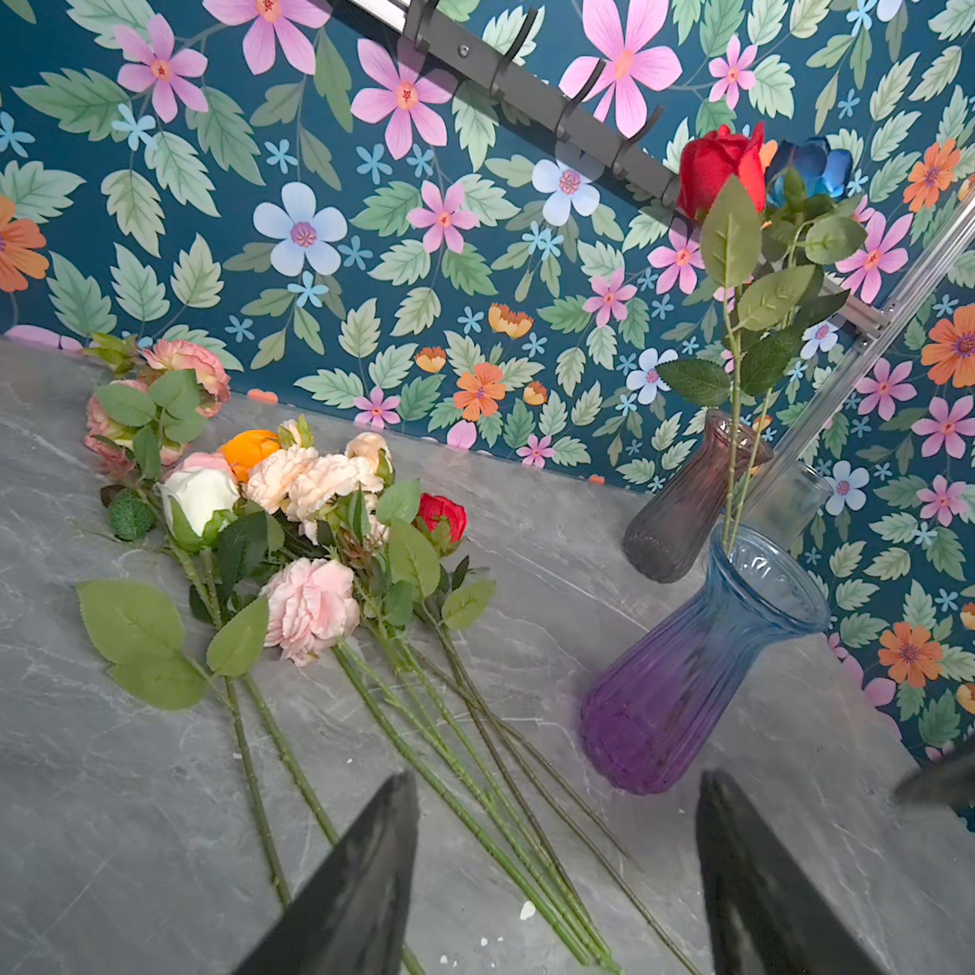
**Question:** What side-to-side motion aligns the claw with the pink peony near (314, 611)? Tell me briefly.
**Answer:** About 177 mm left, I think.

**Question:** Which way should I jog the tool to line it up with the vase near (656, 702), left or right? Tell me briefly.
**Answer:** Hmm, right.

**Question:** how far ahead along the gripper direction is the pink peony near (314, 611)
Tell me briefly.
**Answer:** About 261 mm.

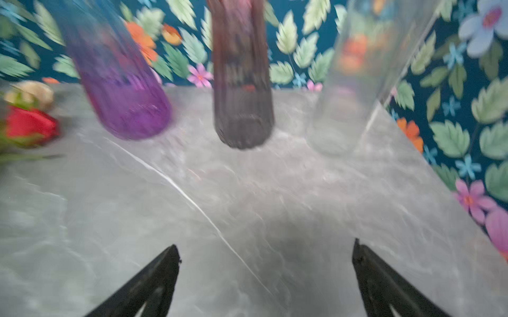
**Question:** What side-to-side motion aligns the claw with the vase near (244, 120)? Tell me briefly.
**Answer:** About 28 mm left, I think.

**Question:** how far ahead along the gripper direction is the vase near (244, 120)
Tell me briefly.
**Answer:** About 194 mm.

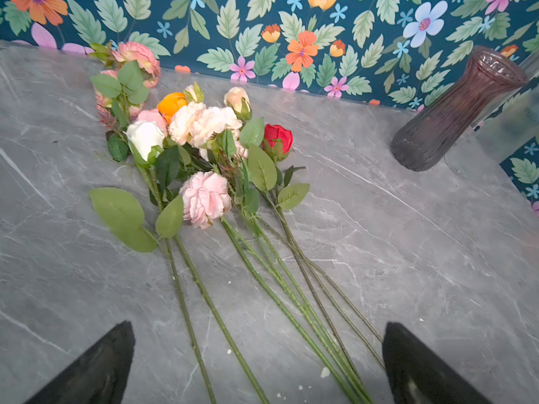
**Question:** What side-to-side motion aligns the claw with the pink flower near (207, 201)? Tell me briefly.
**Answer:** About 65 mm left, I think.

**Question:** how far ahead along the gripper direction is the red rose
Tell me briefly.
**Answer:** About 378 mm.

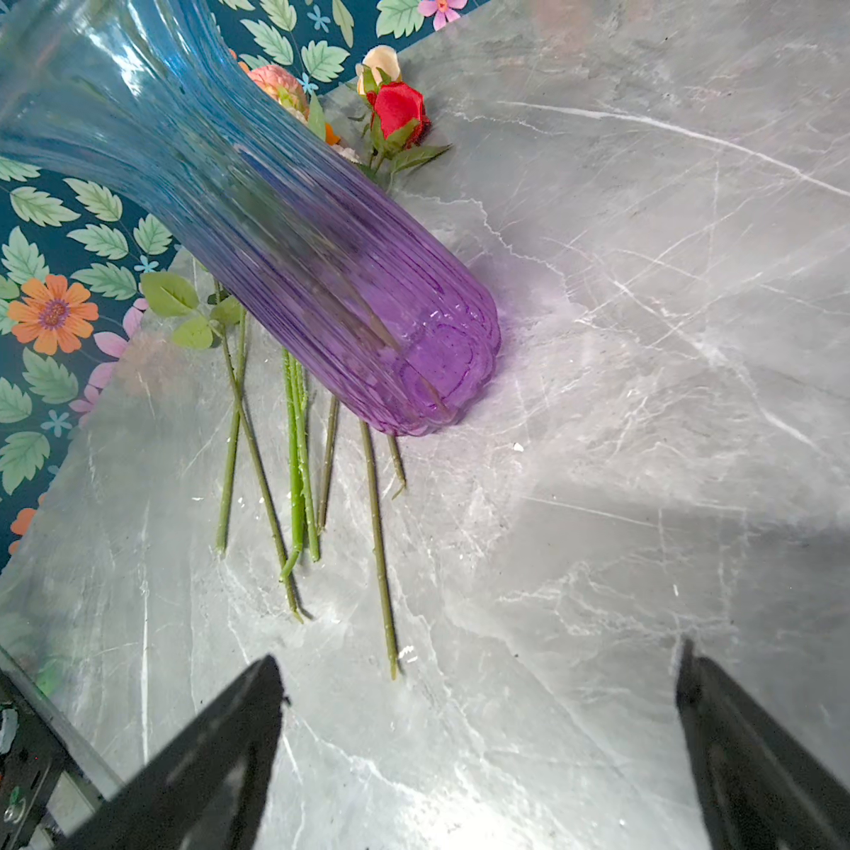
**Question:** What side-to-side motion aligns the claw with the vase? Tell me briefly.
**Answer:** About 113 mm left, I think.

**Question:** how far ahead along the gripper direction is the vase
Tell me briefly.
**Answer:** About 113 mm.

